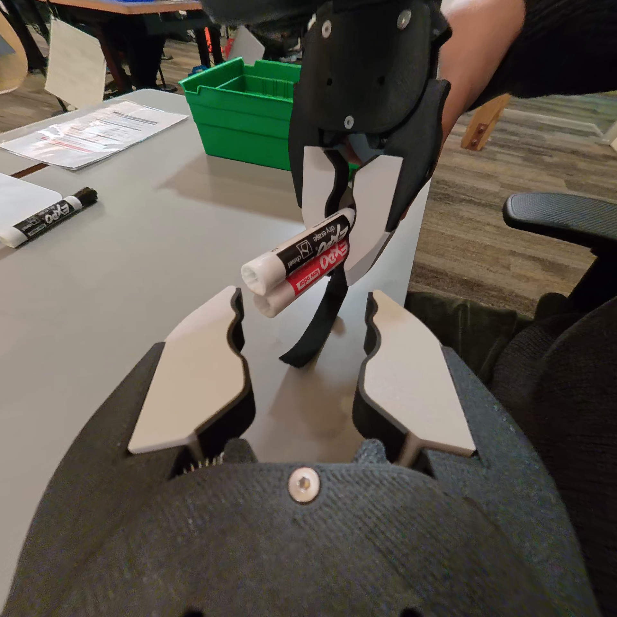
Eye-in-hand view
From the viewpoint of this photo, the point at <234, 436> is 73 millimetres away.
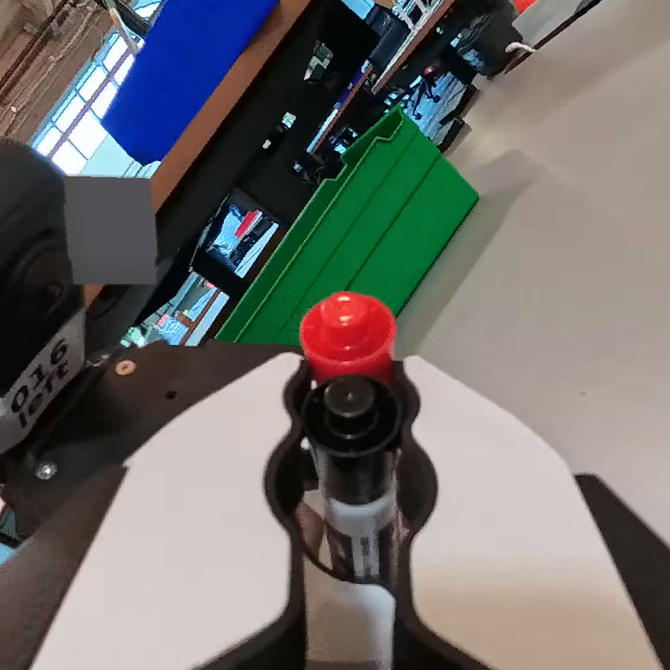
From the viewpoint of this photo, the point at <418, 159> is 537 millimetres away.
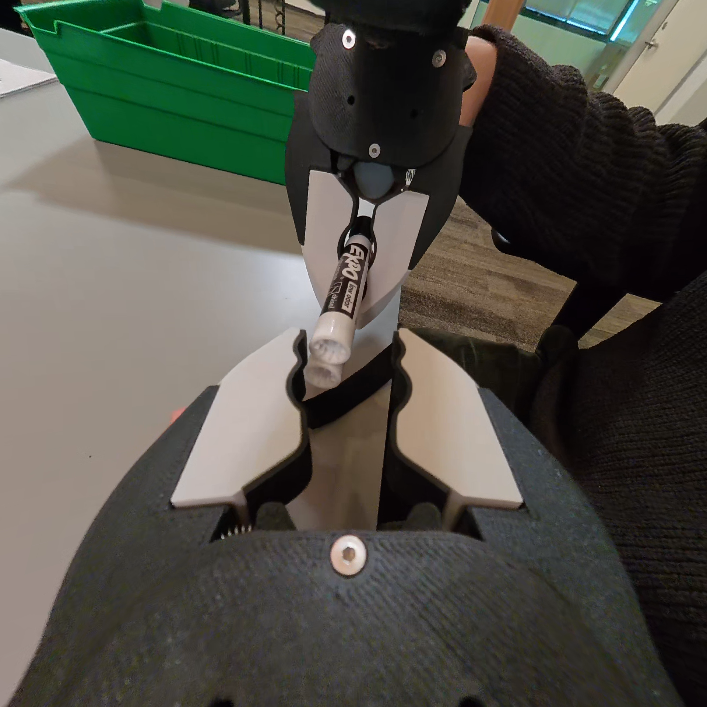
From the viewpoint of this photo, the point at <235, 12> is 2858 millimetres away.
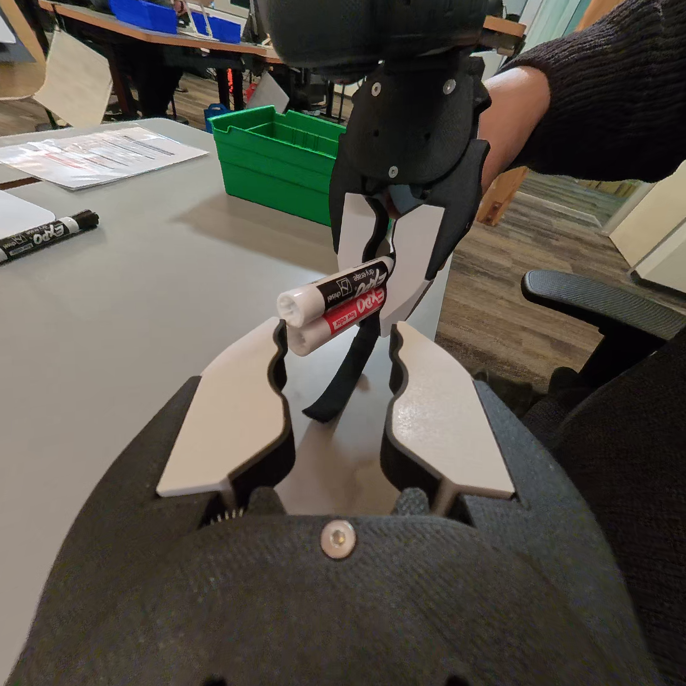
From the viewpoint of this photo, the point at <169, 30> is 1745 millimetres away.
